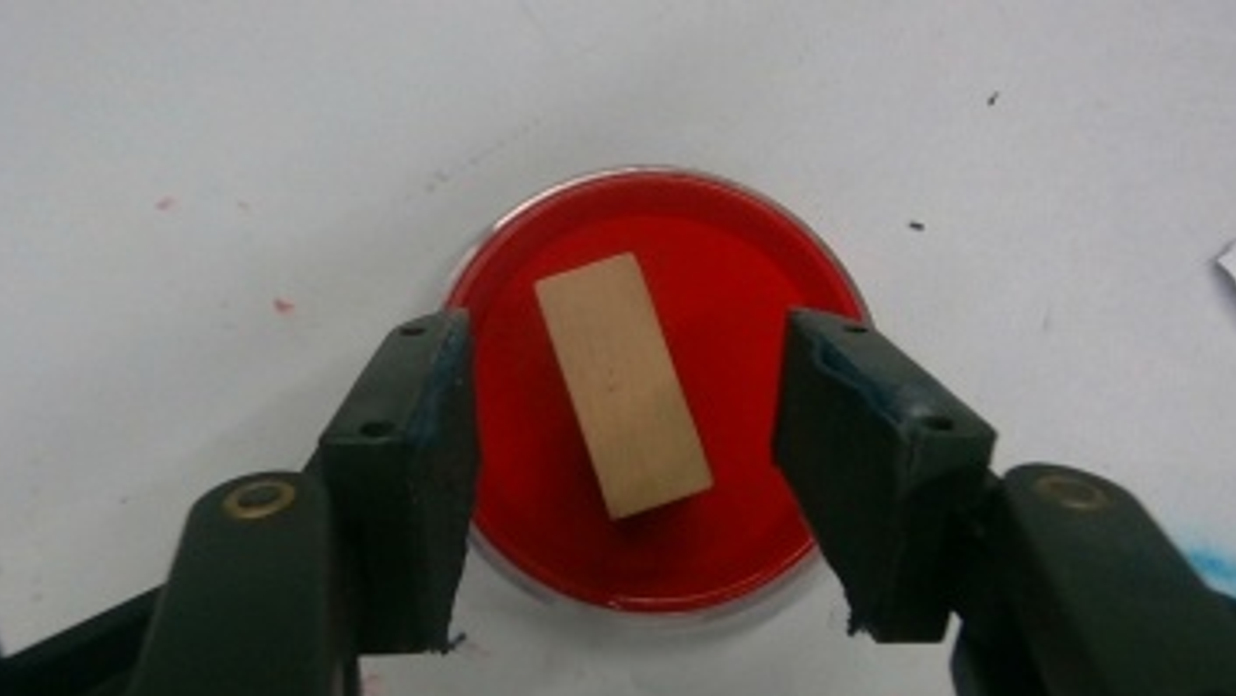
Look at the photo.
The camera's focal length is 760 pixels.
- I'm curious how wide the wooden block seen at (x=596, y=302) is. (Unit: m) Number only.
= 0.015
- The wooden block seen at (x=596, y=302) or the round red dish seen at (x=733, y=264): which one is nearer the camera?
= wooden block
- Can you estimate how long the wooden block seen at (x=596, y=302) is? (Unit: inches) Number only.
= 1.4
